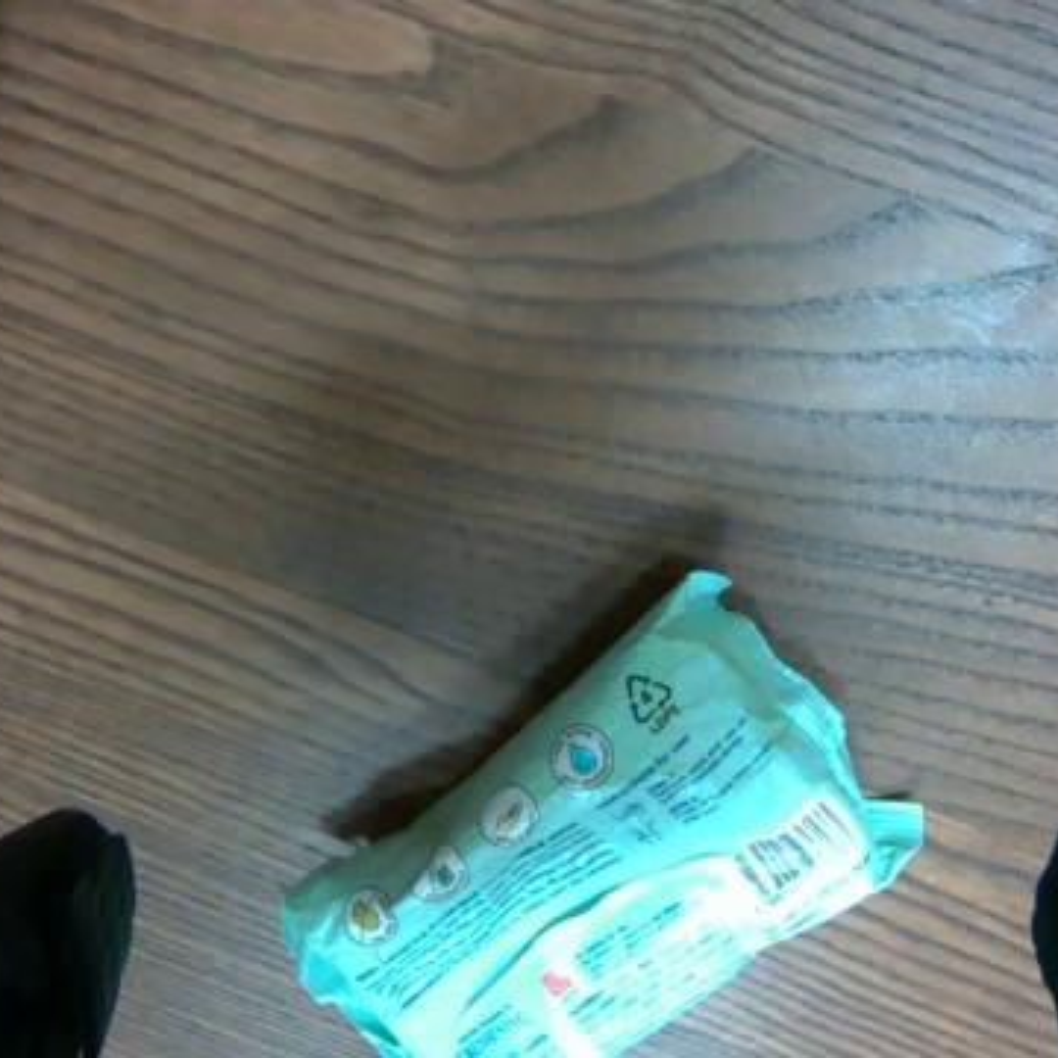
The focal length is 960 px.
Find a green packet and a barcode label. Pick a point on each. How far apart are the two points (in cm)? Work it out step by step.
Green packet: at (662, 833), depth ≈ 19.3 cm
Barcode label: at (806, 853), depth ≈ 19.7 cm
Gap in the image plane ≈ 3.1 cm
Depth gap = 19.7 - 19.3 = 0.4 cm
Distance = sqrt(gap in the image plane^2 + depth gap^2) = sqrt(3.1^2 + 0.4^2) = 3.1 cm
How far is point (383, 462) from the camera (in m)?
0.21
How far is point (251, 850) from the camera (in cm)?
23.3
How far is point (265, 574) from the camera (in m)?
0.22
